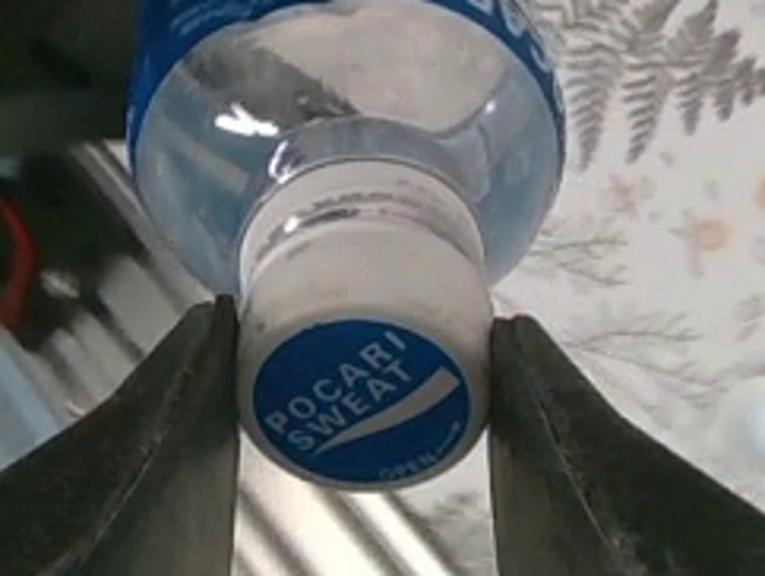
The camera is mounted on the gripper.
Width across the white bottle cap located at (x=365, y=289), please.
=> Around 2.8 centimetres across.
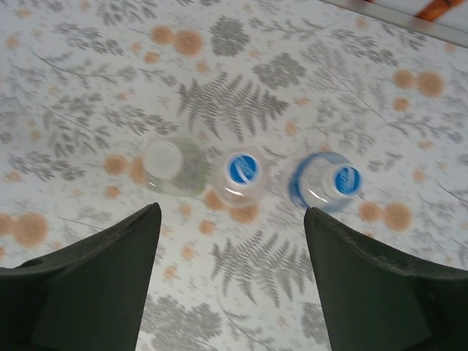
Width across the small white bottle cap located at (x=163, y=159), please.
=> Around 3.3 centimetres across.
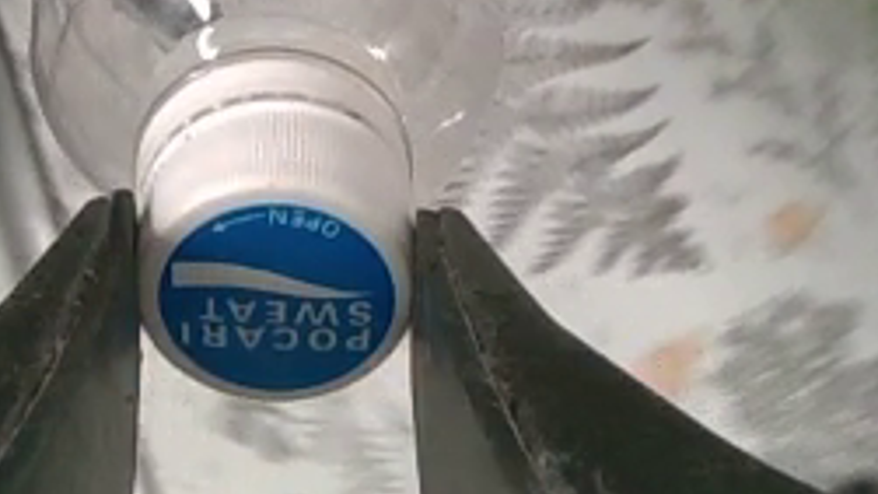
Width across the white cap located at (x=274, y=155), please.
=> Around 2.7 centimetres across.
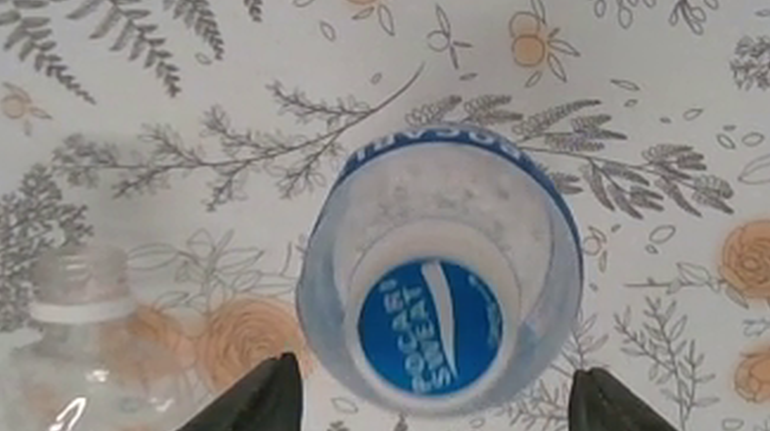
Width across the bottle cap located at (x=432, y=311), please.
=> Around 2.8 centimetres across.
